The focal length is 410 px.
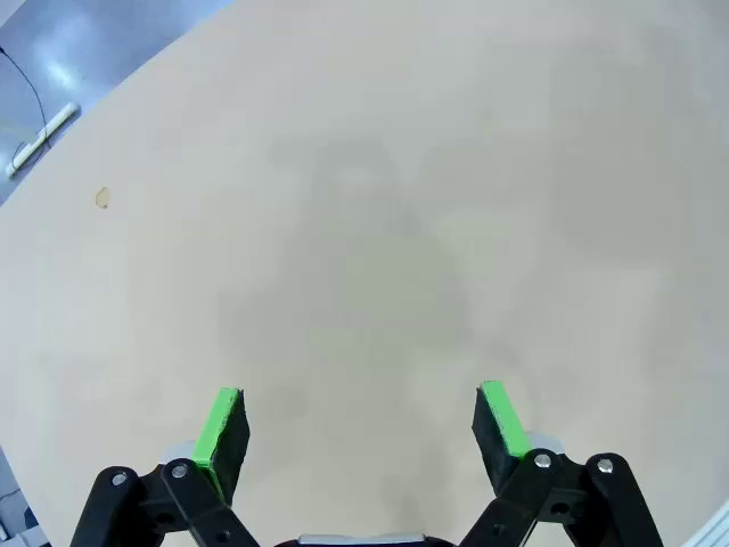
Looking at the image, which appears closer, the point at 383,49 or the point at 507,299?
the point at 507,299

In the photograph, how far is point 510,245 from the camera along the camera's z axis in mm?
248

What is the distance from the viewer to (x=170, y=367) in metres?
0.261

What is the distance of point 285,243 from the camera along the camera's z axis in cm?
26.3

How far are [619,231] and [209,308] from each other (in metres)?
0.282

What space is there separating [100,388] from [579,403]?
34.1 cm

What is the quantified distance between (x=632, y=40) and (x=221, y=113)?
34.9 cm

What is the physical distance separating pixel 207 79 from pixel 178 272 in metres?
0.157

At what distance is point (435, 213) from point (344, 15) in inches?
7.19

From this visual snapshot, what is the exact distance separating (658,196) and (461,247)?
15.9cm

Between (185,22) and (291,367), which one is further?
(185,22)

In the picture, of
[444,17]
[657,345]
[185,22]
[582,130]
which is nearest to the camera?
[657,345]

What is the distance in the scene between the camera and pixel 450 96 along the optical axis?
10.39 inches

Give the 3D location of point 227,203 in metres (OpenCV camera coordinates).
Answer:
(-0.093, -0.054, 0.271)

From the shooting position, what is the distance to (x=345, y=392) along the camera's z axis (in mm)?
248

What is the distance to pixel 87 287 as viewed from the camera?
0.907 feet

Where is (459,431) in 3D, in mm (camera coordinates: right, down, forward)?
(60, 92, 238)

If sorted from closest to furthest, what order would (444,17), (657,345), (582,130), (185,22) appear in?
(657,345) → (582,130) → (444,17) → (185,22)

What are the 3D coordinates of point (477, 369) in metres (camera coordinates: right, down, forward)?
(0.071, 0.054, 0.241)

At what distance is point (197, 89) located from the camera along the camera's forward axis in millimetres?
287

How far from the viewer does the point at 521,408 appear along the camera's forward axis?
235 mm

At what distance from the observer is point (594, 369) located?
0.762 feet

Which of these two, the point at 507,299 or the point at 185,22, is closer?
the point at 507,299
